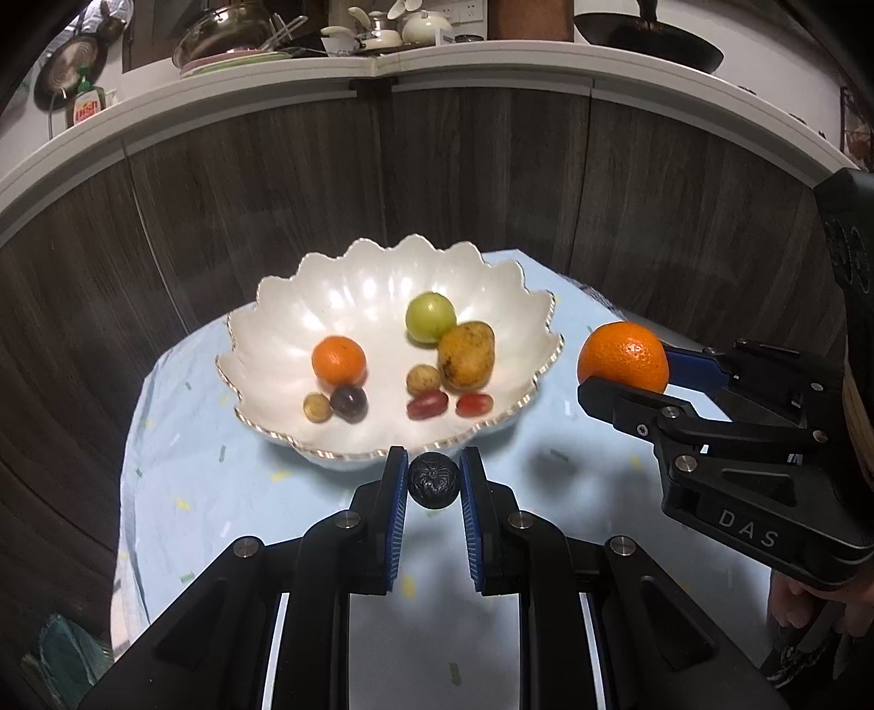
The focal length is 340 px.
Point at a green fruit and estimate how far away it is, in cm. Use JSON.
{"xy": [429, 317], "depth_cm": 29.5}
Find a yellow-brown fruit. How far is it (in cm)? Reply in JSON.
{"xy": [466, 355], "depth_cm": 25.9}
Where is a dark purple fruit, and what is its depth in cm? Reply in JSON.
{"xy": [349, 401], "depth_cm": 24.7}
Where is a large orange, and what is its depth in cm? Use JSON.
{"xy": [623, 355], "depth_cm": 12.3}
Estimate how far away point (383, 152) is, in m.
0.534
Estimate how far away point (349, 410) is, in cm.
24.8
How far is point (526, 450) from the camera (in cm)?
24.2
